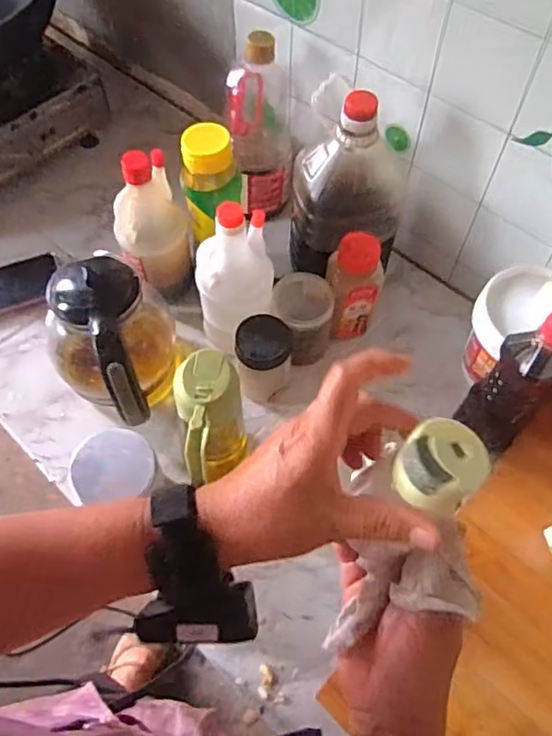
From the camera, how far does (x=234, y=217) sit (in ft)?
1.945

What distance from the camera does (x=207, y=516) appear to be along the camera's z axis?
0.328m

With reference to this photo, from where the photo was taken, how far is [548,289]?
646mm

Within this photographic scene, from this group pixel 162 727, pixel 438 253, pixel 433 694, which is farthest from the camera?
pixel 438 253

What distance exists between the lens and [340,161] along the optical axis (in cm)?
64.8

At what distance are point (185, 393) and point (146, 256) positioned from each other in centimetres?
24.0

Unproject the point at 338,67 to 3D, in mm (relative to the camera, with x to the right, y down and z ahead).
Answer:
(77, -370, 724)

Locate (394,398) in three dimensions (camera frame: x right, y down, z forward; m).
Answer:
(0.149, 0.038, 0.750)

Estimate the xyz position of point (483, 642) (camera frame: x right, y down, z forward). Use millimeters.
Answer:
(204, 271, 593)

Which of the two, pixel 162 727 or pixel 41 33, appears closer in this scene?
pixel 162 727

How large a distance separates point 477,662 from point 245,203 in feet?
2.085

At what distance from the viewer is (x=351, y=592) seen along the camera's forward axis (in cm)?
40.8

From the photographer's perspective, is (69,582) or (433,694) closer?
(69,582)

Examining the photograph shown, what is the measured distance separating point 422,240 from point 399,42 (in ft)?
0.868

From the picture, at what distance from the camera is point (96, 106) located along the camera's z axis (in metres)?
0.936

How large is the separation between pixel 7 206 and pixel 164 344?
1.278 ft

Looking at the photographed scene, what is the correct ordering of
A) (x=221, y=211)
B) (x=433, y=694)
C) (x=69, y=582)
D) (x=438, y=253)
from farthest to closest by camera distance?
(x=438, y=253), (x=221, y=211), (x=433, y=694), (x=69, y=582)

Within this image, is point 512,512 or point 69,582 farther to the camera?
point 512,512

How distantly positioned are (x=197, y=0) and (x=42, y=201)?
37.1 cm

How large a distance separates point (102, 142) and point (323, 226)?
50.7 cm

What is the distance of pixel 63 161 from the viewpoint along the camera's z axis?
953mm

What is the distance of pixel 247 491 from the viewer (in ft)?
1.076

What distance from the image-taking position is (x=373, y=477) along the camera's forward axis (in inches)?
14.96
